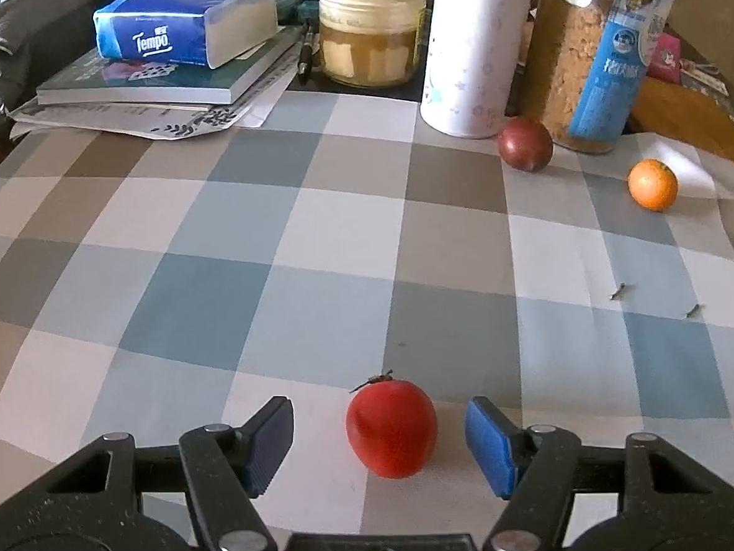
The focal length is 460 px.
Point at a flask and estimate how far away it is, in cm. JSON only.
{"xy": [480, 12], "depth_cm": 25.4}
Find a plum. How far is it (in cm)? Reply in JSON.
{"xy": [525, 144], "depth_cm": 28.8}
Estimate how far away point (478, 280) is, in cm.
24.4
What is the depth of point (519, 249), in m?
0.26
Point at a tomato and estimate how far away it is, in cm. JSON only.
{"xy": [391, 429], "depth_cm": 16.1}
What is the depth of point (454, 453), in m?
0.18
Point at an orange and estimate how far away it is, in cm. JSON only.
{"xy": [653, 182], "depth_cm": 28.2}
